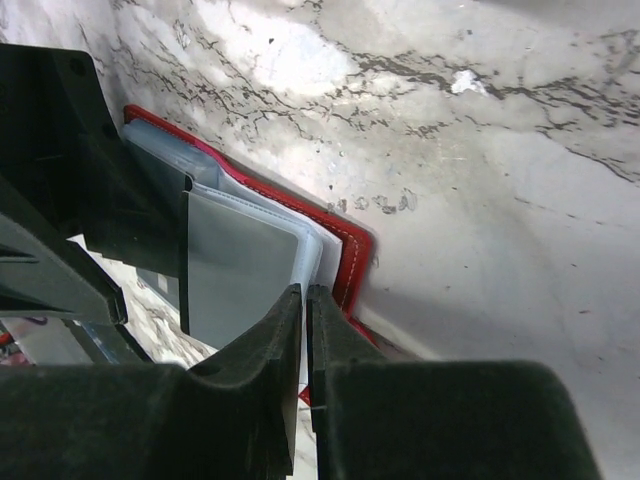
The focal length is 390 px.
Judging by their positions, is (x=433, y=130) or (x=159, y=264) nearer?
(x=433, y=130)

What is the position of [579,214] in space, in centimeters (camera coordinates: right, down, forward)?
(6.4, -0.7, 9.7)

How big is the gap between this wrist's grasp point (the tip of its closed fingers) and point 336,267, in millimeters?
15

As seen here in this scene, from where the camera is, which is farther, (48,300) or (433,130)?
(48,300)

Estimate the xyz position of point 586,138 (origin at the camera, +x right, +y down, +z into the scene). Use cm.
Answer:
(6.1, -2.4, 9.0)

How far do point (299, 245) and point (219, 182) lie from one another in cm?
5.4

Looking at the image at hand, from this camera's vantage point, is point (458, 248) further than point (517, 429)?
Yes

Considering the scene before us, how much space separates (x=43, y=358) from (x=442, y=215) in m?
0.872

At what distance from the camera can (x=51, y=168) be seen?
0.191 meters

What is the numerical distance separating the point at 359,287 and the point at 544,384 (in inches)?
4.62

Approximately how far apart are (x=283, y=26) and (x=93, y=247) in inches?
6.02

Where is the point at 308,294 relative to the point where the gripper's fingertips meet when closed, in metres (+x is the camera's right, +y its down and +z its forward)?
(0.001, -0.002, -0.013)

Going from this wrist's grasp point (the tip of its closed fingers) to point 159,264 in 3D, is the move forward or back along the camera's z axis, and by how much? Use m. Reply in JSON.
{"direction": "forward", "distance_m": 0.043}

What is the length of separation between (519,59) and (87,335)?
497mm

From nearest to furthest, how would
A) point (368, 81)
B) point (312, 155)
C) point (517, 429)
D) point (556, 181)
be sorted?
point (517, 429), point (556, 181), point (368, 81), point (312, 155)

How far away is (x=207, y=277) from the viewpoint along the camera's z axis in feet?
0.580

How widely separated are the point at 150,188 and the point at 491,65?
6.07 inches

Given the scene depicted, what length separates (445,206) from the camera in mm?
118

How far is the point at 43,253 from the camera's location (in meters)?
0.140

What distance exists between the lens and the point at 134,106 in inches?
8.03

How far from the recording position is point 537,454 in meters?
0.029

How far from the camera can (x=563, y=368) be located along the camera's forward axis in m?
0.114

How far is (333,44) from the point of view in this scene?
0.399 ft

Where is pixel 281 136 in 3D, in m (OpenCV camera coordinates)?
(-0.016, -0.040, 0.149)

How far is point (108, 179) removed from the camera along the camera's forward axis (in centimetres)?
18.3

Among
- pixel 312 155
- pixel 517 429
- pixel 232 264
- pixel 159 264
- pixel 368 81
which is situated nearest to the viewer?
pixel 517 429

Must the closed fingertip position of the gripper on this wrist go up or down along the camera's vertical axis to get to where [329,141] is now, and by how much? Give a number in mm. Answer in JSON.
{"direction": "up", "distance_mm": 55}
